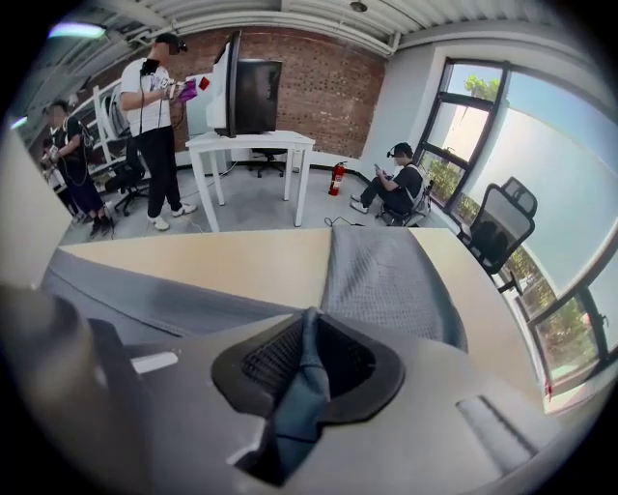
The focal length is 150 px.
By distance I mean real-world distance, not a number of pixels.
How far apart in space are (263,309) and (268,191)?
6.180 feet

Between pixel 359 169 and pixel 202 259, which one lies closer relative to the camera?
pixel 202 259

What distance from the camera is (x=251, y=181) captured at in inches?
76.03

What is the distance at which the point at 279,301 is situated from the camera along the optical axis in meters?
0.12

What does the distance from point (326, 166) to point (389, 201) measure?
1770 mm

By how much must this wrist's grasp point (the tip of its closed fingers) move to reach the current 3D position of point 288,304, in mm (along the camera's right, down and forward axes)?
(-15, -2, 14)

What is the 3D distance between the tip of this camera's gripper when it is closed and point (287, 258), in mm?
65

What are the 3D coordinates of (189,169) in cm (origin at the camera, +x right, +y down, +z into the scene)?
(-232.7, -141.5, 206.3)

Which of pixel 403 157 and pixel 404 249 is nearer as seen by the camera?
pixel 404 249

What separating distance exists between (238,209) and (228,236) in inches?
58.69

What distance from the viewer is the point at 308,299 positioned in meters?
0.13

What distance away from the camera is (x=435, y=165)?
1561 mm

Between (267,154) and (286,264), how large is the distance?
246.8 cm

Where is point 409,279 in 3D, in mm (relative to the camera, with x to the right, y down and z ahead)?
(119, 43, 159)

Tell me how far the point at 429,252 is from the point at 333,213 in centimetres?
151.6

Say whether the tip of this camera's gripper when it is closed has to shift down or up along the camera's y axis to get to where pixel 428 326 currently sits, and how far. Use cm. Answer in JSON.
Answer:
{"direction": "down", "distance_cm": 3.3}

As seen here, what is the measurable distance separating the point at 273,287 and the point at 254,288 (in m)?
0.02

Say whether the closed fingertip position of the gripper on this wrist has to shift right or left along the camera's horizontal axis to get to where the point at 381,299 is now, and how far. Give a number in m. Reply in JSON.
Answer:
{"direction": "right", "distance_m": 0.077}

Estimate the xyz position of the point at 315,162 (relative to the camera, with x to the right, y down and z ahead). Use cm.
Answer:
(3.4, -163.8, 268.1)

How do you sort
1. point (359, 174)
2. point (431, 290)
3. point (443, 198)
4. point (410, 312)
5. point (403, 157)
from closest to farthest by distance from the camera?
point (410, 312) → point (431, 290) → point (403, 157) → point (443, 198) → point (359, 174)

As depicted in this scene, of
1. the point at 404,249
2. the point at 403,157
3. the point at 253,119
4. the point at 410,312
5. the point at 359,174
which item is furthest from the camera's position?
the point at 359,174

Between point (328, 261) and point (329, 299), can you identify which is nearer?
point (329, 299)

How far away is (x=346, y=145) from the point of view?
253.1 cm

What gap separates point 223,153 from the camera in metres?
1.75

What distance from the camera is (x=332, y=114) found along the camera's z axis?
206.6 cm

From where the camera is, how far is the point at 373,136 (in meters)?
2.28

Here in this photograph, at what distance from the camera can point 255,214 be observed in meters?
1.42
